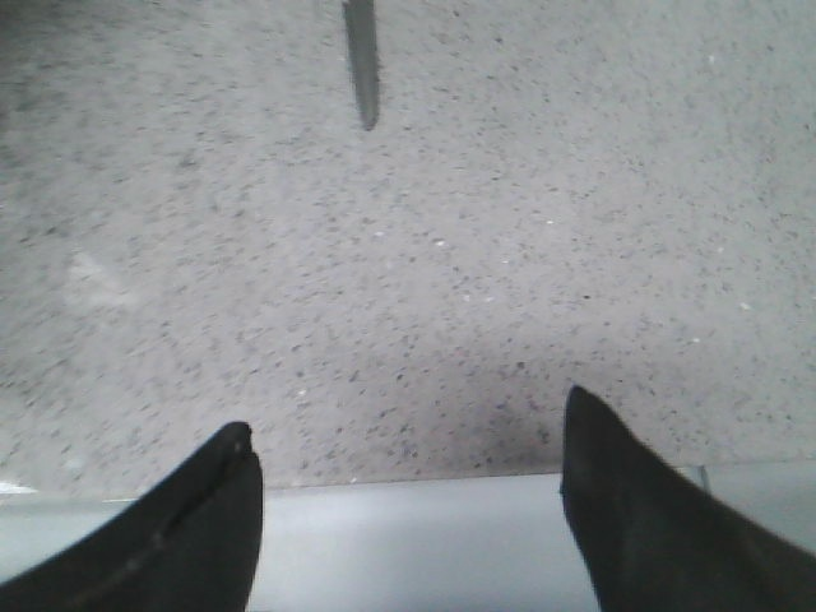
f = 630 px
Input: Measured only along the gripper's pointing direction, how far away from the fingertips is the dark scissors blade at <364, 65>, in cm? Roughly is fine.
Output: 24 cm.
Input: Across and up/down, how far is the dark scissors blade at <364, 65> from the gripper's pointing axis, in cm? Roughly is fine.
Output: Left: 2 cm; up: 7 cm.
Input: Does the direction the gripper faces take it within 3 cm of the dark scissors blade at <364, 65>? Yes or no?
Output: No.
